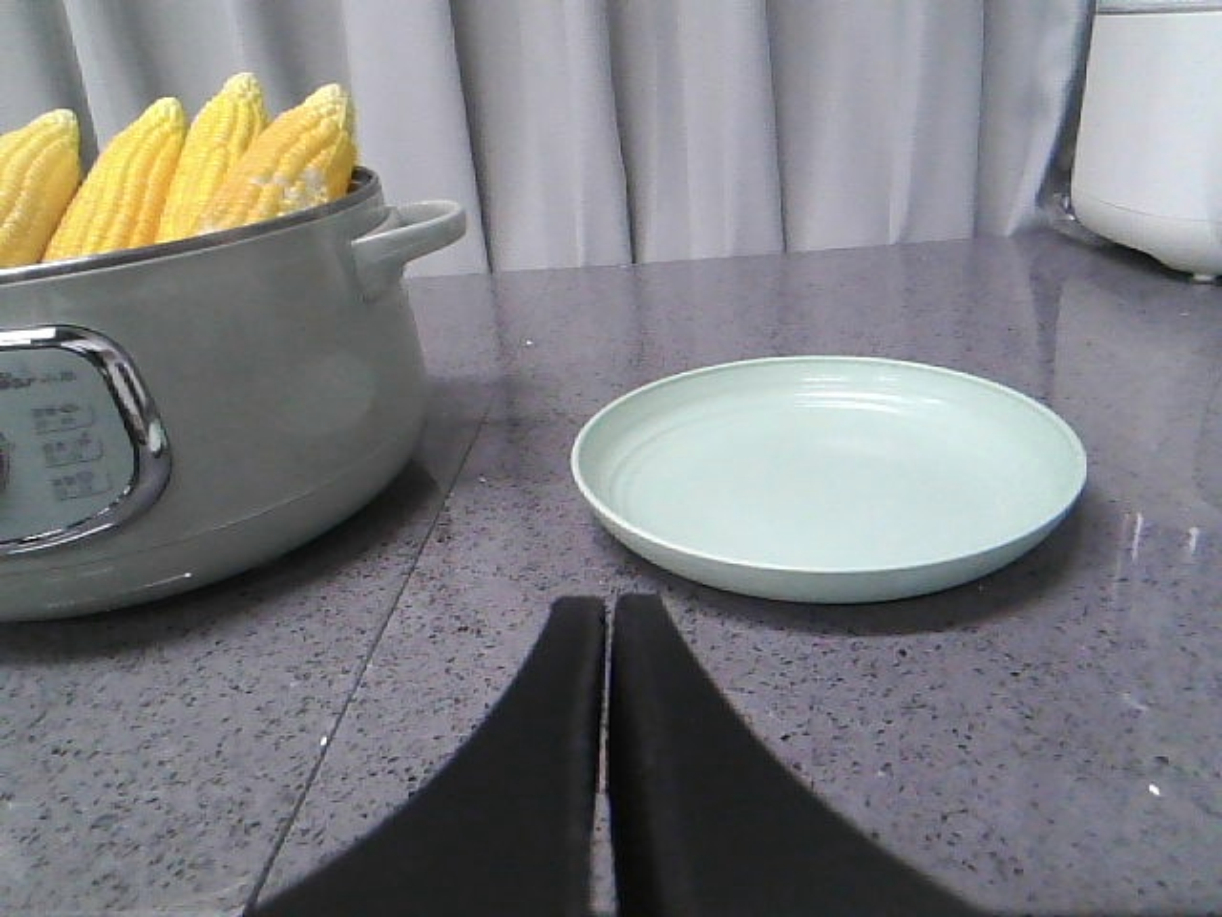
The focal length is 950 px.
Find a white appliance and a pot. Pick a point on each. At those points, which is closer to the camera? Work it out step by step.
White appliance: pixel (1152, 115), depth: about 60.2 cm
Pot: pixel (191, 442), depth: about 32.1 cm
Comparison: 32.1 < 60.2
Closer: pot
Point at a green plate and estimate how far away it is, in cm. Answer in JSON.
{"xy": [831, 470], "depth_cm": 40.5}
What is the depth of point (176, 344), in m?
0.313
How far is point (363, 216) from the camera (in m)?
0.372
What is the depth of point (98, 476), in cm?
30.6
